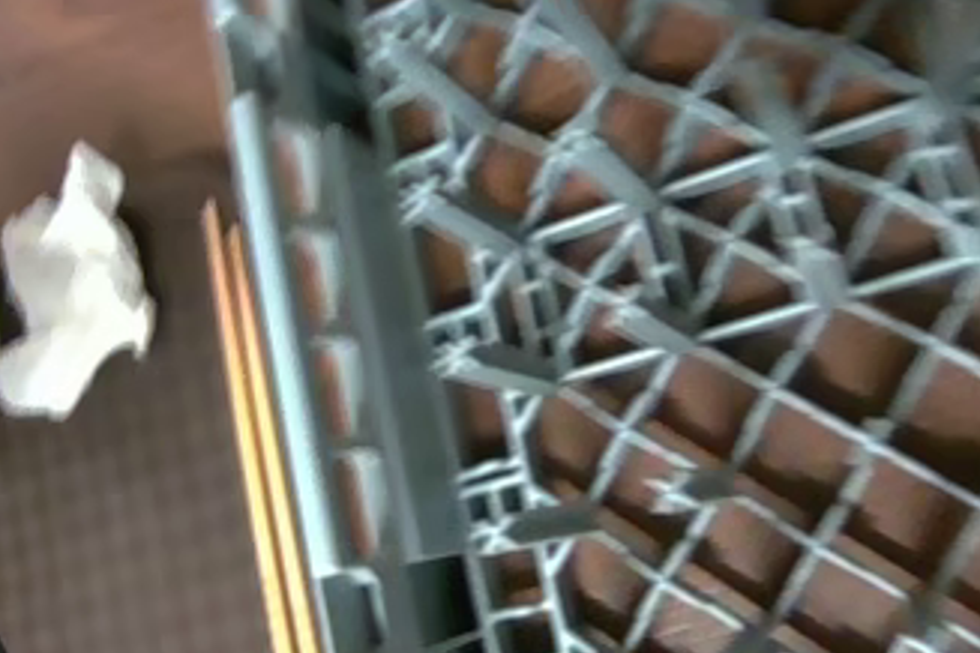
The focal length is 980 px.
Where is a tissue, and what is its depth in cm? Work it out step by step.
Position in the image: (73, 271)
Endpoints: (57, 417), (95, 150)
Apparent size = √((95 - 57)² + (417 - 150)²) = 270 px
Physical size ≈ 12.6 cm
Distance = focal length × physical size / apparent size = 980 × 12.6 / 270 = 45.7 cm
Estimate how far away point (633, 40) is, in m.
0.368
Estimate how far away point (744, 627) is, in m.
0.324
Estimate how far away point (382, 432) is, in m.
0.333
